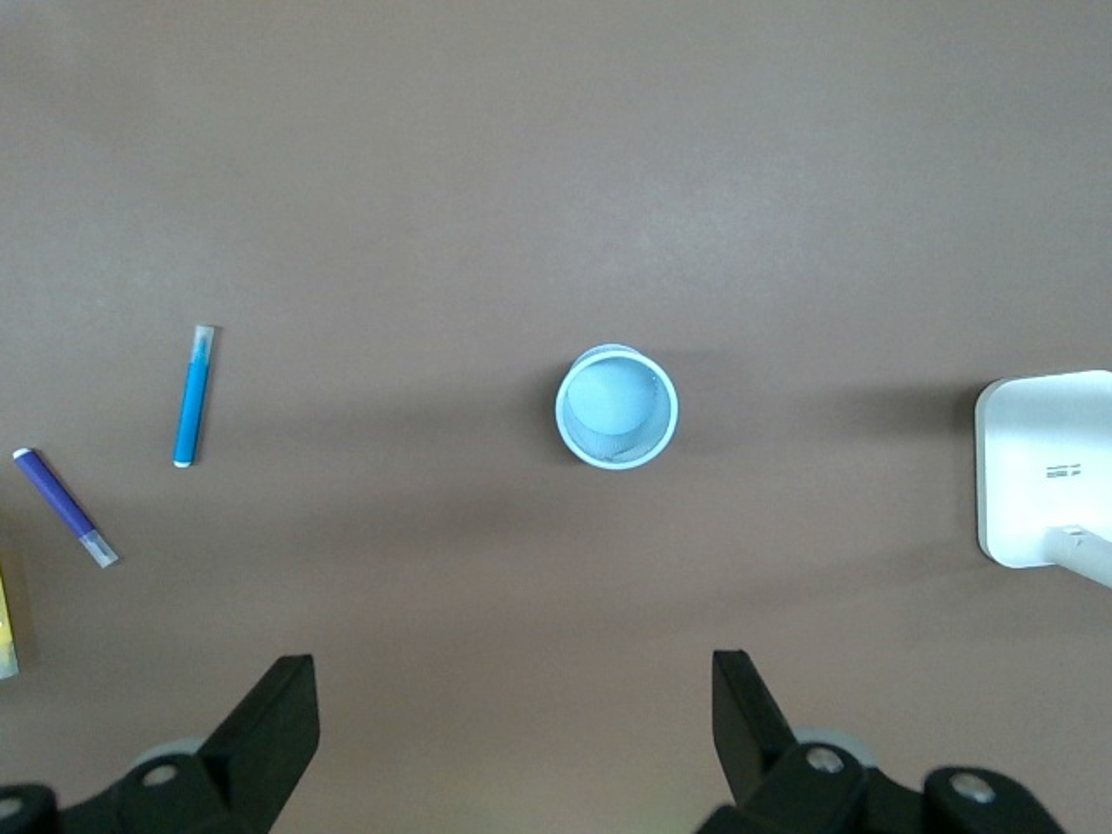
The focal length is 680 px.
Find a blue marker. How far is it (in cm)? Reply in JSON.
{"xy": [28, 461], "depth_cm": 61.9}
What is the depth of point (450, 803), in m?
0.67
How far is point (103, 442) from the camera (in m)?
0.62
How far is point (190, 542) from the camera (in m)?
0.64
